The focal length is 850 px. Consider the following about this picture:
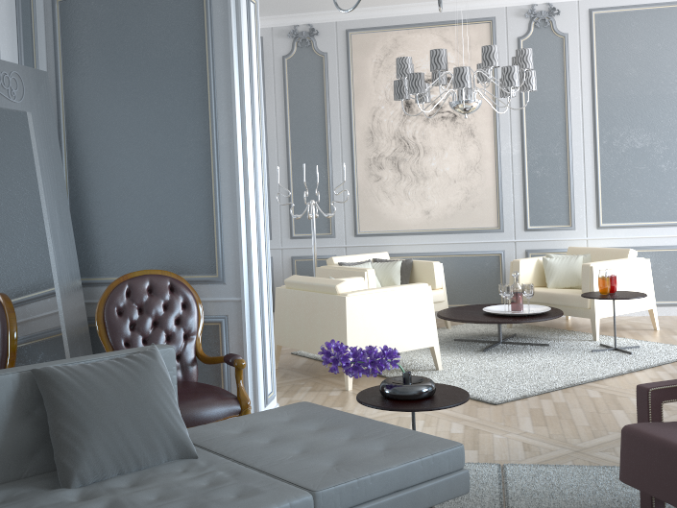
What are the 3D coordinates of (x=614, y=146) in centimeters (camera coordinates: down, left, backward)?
(-90, -230, -719)

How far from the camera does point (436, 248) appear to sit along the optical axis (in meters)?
7.50

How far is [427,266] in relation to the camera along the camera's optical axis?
6.90 metres

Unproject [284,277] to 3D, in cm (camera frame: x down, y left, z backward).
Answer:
(21, 49, -775)

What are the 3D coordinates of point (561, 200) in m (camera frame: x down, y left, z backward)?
(-0.46, -1.88, -7.30)

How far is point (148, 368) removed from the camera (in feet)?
8.47

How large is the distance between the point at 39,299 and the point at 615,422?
8.95 feet

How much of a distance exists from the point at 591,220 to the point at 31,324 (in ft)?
16.6

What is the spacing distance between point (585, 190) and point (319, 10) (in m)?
2.75

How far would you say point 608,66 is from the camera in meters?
7.15

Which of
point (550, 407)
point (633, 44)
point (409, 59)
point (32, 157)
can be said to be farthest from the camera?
point (633, 44)

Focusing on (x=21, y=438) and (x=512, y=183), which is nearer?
(x=21, y=438)

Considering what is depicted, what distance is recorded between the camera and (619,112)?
716 cm

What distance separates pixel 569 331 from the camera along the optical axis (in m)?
6.59

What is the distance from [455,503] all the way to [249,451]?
908mm

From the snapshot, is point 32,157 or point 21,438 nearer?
point 21,438

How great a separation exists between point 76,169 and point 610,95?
15.6 feet

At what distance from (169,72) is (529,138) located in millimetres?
4092

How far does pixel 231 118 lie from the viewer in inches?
157

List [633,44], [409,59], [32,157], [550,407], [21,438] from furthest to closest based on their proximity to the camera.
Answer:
[633,44]
[409,59]
[550,407]
[32,157]
[21,438]

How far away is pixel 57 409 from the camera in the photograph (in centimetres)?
239

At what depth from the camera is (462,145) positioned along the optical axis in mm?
7391
